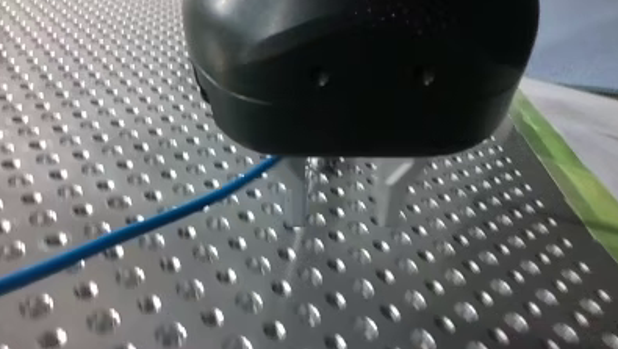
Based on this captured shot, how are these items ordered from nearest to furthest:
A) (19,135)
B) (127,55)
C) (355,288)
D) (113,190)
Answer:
(355,288), (113,190), (19,135), (127,55)

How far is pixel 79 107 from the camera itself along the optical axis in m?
0.262

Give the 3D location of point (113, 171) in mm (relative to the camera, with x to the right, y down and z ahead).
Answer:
(-87, -1, 212)

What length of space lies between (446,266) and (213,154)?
12.9 centimetres

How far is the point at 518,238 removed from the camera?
0.238 metres

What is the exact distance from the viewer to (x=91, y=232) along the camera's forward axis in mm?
173

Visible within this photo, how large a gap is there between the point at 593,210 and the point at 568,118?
0.795ft

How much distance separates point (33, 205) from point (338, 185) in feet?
0.450

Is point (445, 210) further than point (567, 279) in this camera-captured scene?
Yes

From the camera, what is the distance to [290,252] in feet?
0.617

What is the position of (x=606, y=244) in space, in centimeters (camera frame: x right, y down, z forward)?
(15.8, 3.7, 25.2)

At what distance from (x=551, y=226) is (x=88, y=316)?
9.06 inches

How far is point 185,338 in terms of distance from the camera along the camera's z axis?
139mm

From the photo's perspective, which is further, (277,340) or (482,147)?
(482,147)

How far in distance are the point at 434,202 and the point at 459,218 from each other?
0.016 m

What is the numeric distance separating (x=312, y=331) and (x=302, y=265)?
0.033 meters

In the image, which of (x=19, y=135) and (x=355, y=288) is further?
(x=19, y=135)

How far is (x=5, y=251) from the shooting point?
0.155 metres

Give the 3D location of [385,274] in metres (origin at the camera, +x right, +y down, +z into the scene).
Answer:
(0.030, 0.040, 0.188)

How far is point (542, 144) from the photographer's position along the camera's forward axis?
1.257 feet

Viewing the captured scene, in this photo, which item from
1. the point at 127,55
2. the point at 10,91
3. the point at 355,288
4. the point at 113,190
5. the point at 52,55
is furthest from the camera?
the point at 127,55

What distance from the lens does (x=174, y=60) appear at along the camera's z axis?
375 mm

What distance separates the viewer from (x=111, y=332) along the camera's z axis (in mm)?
136
